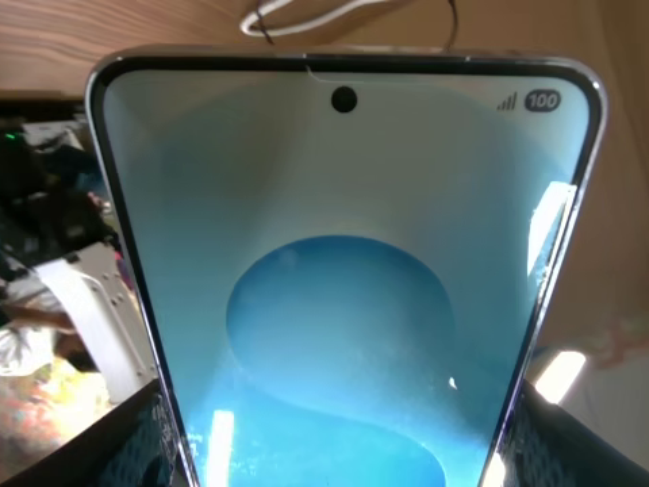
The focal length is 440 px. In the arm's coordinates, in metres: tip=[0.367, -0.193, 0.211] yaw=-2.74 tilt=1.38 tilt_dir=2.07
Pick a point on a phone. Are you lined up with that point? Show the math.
Phone: pixel (346, 187)
Spot straight below the gripper: (338, 399)
Offset right in the image ≈ 0.021 m
Offset up in the image ≈ 0.015 m
Image right, in the arm's axes = (cos(yaw), sin(yaw)) = (cos(-2.74), sin(-2.74)) = (-0.920, -0.391)
Image up, in the arm's axes = (-sin(yaw), cos(yaw)) = (0.391, -0.920)
Move = offset right × image right + offset up × image up = 0.021 × (-0.920, -0.391) + 0.015 × (0.391, -0.920) = (-0.013, -0.022) m
Goal = tip + move = (0.367, -0.193) + (-0.013, -0.022) = (0.354, -0.215) m
Length of the move = √((-0.013)² + (-0.022)²) = 0.026 m
Lined up (within 0.02 m)? 0.026 ≥ 0.02, so no
